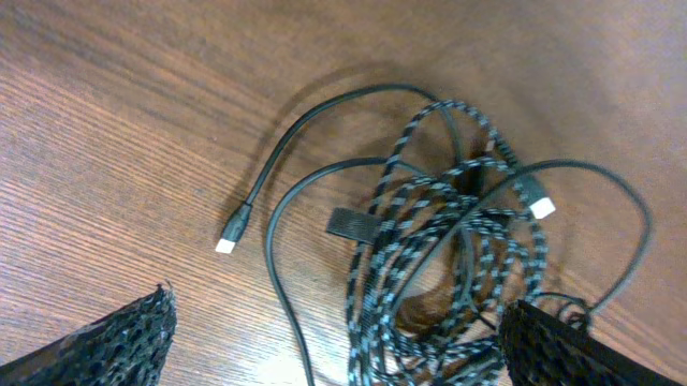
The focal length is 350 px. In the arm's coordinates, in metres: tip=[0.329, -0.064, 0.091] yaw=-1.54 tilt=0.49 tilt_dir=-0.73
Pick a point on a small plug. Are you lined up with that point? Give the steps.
Small plug: at (237, 223)
Going straight down, the gripper lands at: (277, 236)
Offset right in the picture ~ -0.021 m
Offset up in the picture ~ 0.010 m
Picture right, in the arm's axes = (cos(yaw), sin(yaw)) = (cos(-1.54), sin(-1.54)) = (0.031, -1.000)
Picture up, in the arm's axes = (-sin(yaw), cos(yaw)) = (1.000, 0.031)
Move = offset right * picture right + offset up * picture up = -0.021 * (0.031, -1.000) + 0.010 * (1.000, 0.031) = (0.009, 0.021) m
Goal = tip + move = (0.329, -0.064) + (0.009, 0.021) = (0.338, -0.043) m
Distance to move = sqrt(0.009**2 + 0.021**2) = 0.023 m
Lined up (within 0.02 m)? 0.023 >= 0.02, so no
